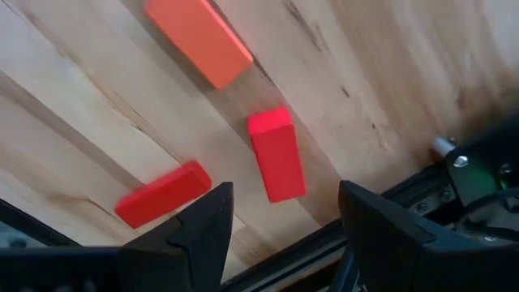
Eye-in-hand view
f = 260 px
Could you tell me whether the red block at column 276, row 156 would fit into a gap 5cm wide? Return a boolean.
True
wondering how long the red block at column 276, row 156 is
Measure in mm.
Approx. 67mm
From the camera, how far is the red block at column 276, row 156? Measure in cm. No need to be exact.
Approx. 18cm
